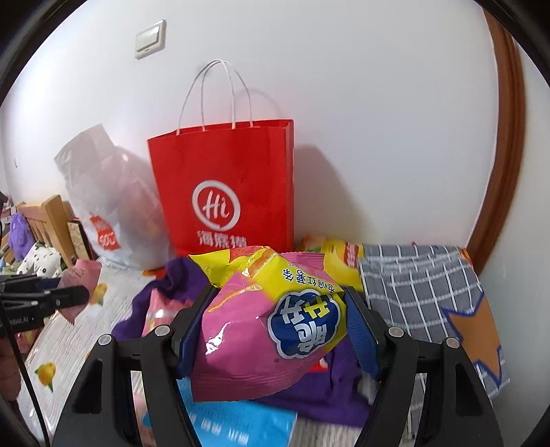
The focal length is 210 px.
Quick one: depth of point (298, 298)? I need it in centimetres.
8.8 cm
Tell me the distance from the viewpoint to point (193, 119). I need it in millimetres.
356 mm
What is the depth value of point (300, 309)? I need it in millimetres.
87 mm
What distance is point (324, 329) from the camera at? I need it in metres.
0.088 m
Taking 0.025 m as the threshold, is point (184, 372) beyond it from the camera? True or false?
true
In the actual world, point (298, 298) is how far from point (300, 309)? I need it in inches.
0.2 in
